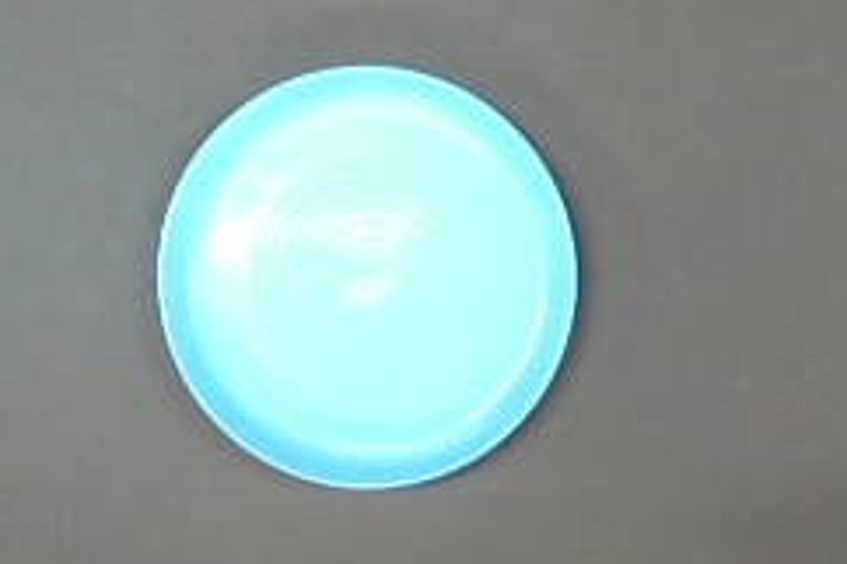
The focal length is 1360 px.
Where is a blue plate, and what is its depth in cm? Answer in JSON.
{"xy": [365, 243], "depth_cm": 61.0}
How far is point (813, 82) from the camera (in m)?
0.61
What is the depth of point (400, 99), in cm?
59.9
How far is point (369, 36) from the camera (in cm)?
60.7
